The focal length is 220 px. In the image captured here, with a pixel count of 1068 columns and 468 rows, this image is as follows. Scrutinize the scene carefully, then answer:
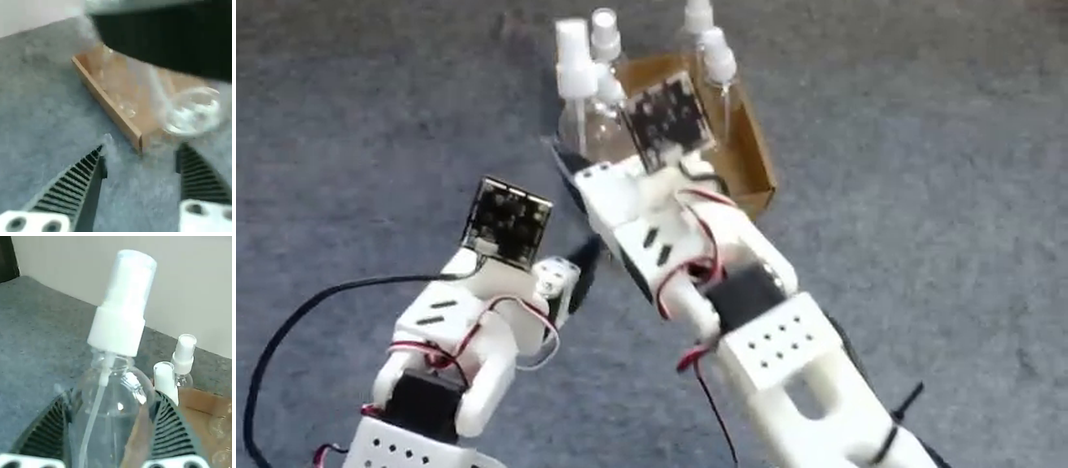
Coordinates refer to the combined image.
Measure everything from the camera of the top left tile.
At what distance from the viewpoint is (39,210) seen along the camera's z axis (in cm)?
8.2

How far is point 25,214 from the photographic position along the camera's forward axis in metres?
0.076

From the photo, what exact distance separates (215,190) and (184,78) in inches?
8.90

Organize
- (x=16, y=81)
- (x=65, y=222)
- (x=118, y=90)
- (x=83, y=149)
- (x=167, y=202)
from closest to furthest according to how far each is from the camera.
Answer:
(x=65, y=222), (x=167, y=202), (x=83, y=149), (x=118, y=90), (x=16, y=81)

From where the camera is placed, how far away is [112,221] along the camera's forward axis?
0.210 meters

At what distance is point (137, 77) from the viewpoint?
305 millimetres

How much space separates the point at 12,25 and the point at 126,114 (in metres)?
0.282

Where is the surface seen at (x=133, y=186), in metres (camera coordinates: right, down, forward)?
(0.018, 0.073, 0.226)

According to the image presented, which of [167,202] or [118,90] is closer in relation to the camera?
[167,202]

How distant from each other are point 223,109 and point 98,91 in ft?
0.497

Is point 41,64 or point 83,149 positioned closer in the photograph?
point 83,149

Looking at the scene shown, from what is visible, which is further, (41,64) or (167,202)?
(41,64)

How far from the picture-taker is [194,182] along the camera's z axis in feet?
0.305

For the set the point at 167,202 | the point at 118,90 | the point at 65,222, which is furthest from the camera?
the point at 118,90

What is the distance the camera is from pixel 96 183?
11.0 centimetres

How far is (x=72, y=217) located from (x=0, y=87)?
11.97 inches

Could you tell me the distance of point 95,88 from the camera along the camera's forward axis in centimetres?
25.4

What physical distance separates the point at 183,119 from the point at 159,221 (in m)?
0.116

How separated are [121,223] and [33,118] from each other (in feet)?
0.560

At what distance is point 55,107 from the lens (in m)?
0.295

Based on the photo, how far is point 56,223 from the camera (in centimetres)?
7.4

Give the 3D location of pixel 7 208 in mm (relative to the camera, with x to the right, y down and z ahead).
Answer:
(-112, 96, 229)

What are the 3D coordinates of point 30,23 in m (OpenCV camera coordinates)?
(-0.155, -0.168, 0.400)
